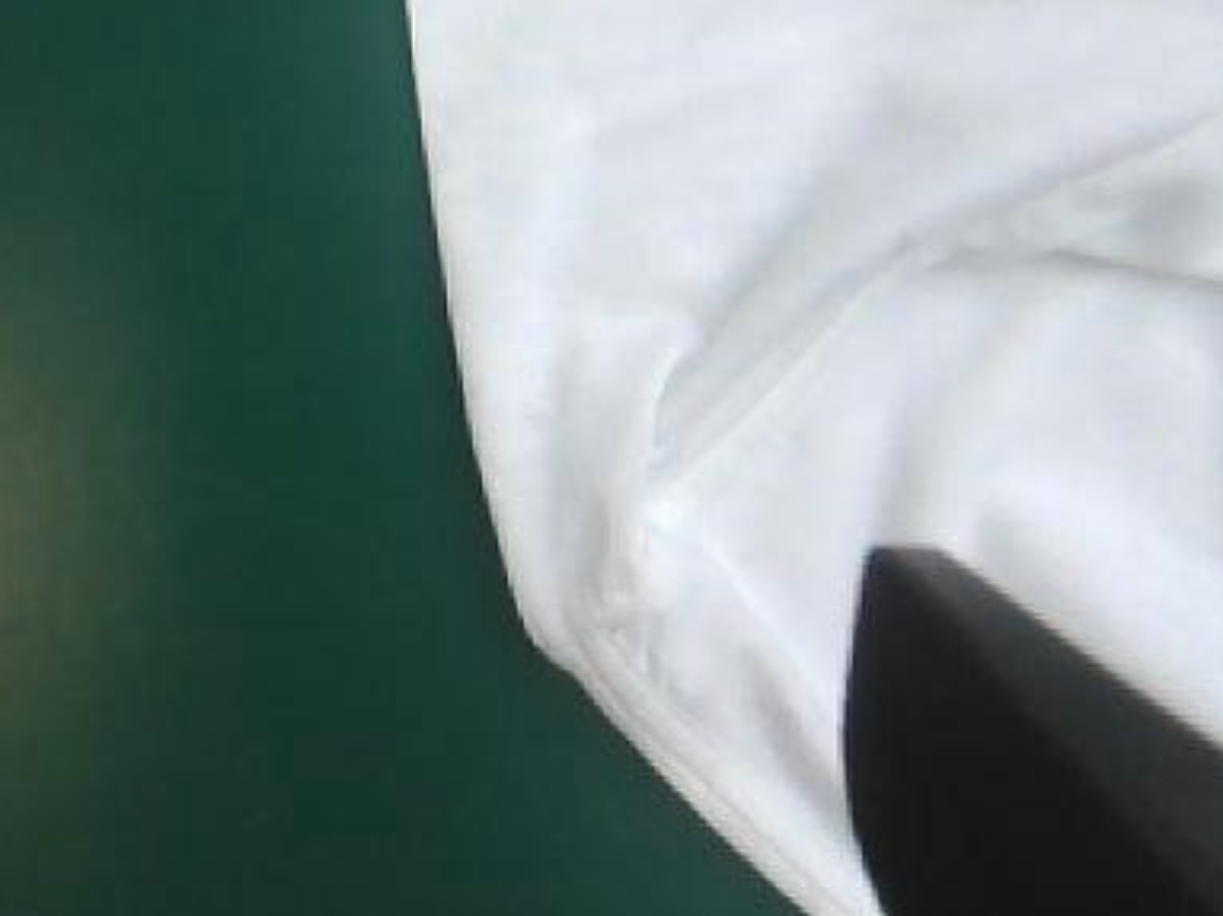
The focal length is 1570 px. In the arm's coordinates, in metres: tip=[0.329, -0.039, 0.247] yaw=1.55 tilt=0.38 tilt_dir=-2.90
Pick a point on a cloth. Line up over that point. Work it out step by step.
Cloth: at (918, 33)
Going straight down, the gripper lands at: (485, 419)
Error right in the picture ≈ 0.076 m
Error up in the picture ≈ 0.065 m
Picture right, in the arm's axes = (cos(yaw), sin(yaw)) = (cos(1.55), sin(1.55)) = (0.021, 1.000)
Picture up, in the arm's axes = (-sin(yaw), cos(yaw)) = (-1.000, 0.021)
Move = error right × picture right + error up × picture up = 0.076 × (0.021, 1.000) + 0.065 × (-1.000, 0.021) = (-0.063, 0.077) m
Target = tip + move = (0.329, -0.039) + (-0.063, 0.077) = (0.266, 0.038) m
Distance to move = √((-0.063)² + 0.077²) = 0.099 m
Already lined up (within 0.02 m)? 0.099 ≥ 0.02, so no
